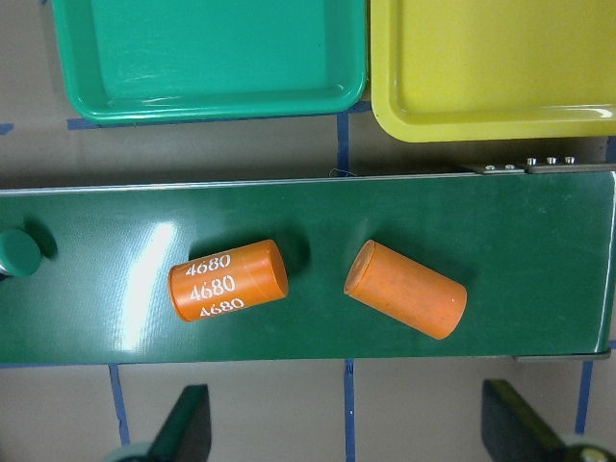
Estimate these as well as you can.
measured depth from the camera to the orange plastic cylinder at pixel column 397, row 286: 32 centimeters.
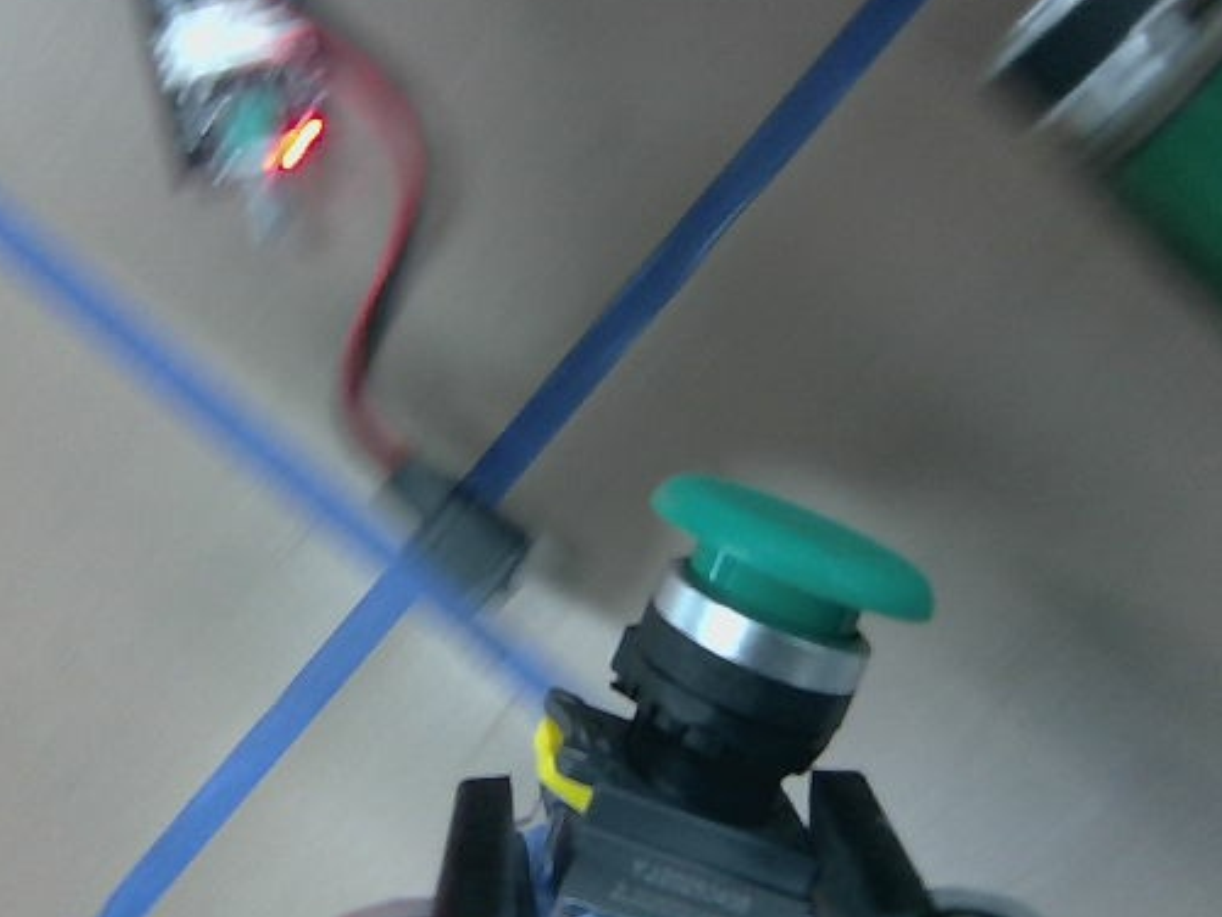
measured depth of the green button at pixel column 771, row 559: 15 centimeters.
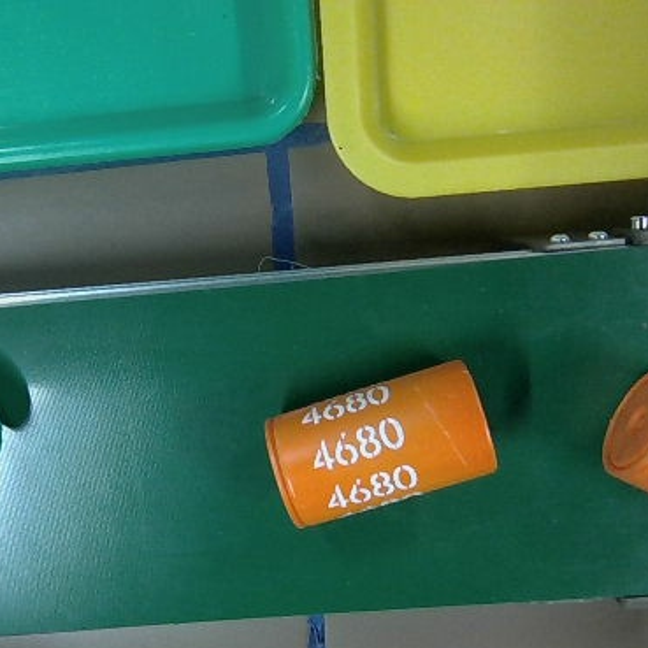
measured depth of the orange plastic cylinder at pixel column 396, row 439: 30 centimeters.
